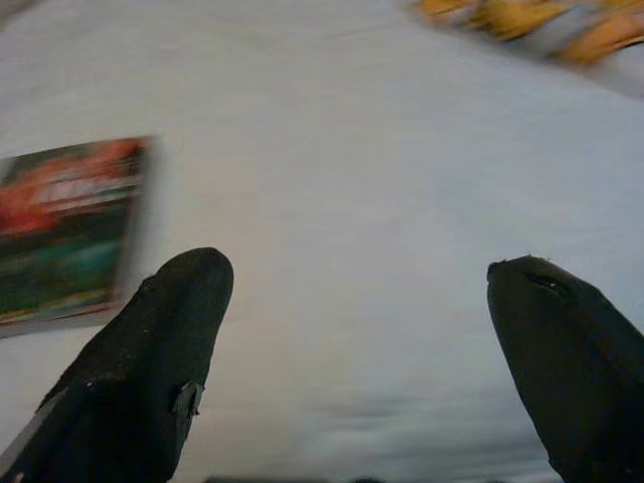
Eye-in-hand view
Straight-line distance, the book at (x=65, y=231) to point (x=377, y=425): 0.272m.
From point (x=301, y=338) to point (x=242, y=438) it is 0.067m.
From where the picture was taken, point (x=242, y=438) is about 0.239m away.
